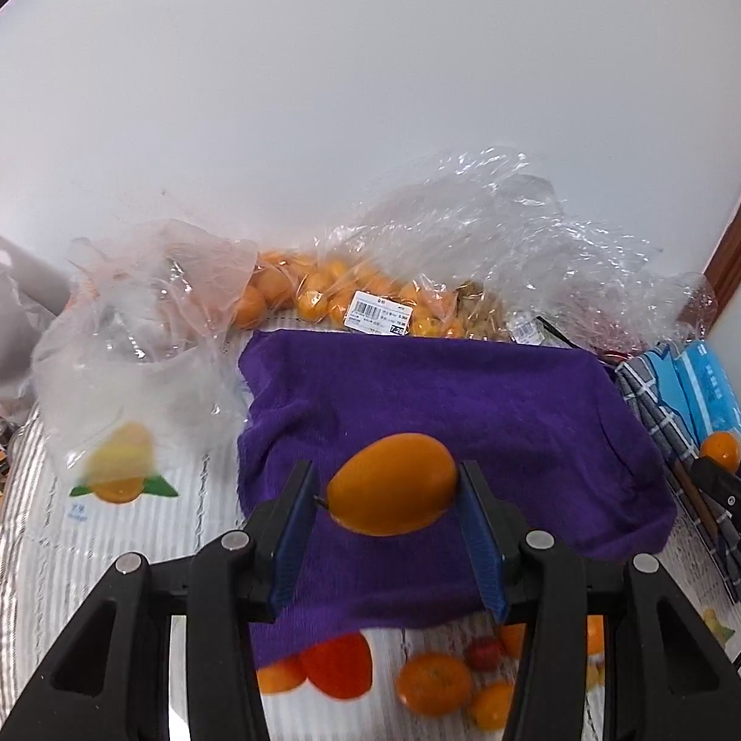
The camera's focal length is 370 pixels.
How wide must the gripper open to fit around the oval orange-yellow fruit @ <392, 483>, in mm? Roughly 42 mm.
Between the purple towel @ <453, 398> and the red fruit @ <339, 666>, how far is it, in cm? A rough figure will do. Somewhere around 23 cm.
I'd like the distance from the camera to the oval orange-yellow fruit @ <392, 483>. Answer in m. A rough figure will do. 0.11 m from the camera.
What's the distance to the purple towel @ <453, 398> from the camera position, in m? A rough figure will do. Estimated at 0.32 m.
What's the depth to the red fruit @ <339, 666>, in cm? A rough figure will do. Somewhere near 16 cm.
